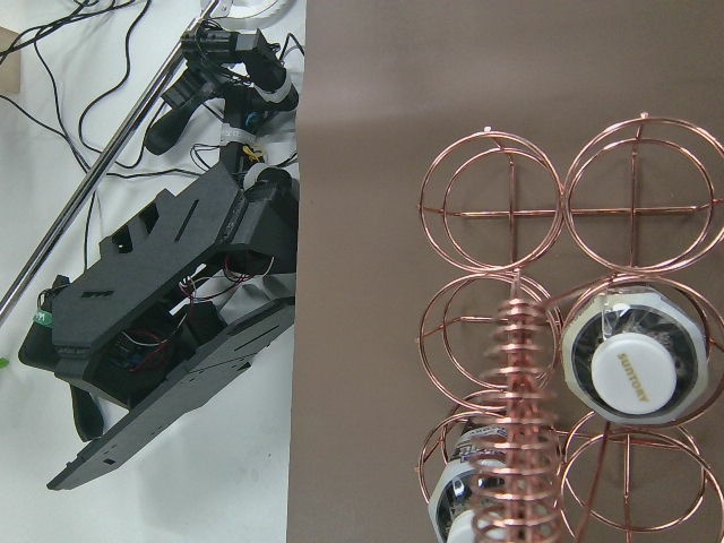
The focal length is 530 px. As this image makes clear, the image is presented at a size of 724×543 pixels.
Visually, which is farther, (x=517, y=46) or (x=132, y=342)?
(x=132, y=342)

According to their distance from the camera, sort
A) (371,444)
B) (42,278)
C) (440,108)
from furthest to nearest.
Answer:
(42,278), (371,444), (440,108)

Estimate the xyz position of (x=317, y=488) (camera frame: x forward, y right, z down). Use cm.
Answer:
(51.0, -4.4, 20.7)

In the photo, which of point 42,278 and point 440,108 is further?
point 42,278

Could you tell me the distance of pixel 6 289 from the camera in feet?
2.742

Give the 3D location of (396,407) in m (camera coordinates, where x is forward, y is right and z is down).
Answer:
(0.476, 0.031, 0.121)

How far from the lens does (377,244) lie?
0.479m

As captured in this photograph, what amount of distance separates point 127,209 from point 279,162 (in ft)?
0.841

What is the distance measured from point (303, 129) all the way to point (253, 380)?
12.68 inches

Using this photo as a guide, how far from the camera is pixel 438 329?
458mm

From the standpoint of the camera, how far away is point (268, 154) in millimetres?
640

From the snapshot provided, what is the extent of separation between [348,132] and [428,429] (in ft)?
0.911

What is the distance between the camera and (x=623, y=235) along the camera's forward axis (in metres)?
0.401

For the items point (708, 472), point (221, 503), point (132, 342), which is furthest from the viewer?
point (221, 503)

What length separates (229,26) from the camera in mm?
649

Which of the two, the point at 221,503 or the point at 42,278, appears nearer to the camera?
the point at 221,503

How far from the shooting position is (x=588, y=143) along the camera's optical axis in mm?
406

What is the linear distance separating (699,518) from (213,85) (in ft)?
2.004

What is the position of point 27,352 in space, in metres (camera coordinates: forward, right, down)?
(0.660, -0.421, 0.098)

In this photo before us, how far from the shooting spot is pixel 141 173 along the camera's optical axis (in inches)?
28.50

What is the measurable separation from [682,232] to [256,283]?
445 millimetres

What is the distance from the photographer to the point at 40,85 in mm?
800

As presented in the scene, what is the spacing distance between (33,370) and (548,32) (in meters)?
0.854
